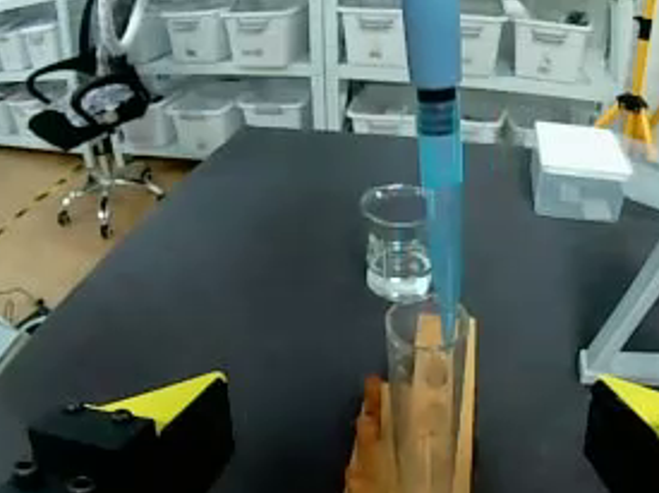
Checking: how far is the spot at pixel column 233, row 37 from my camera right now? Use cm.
about 184.9 cm

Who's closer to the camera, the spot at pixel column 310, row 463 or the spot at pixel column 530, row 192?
the spot at pixel column 310, row 463

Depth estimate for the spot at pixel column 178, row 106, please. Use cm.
about 218.5 cm

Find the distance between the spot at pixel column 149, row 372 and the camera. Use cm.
about 38.2 cm

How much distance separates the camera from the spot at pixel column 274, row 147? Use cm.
about 71.5 cm

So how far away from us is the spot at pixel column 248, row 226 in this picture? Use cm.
about 54.7 cm

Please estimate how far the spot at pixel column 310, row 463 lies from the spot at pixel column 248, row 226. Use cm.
about 29.7 cm

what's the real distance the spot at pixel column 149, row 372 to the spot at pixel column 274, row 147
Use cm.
about 41.8 cm

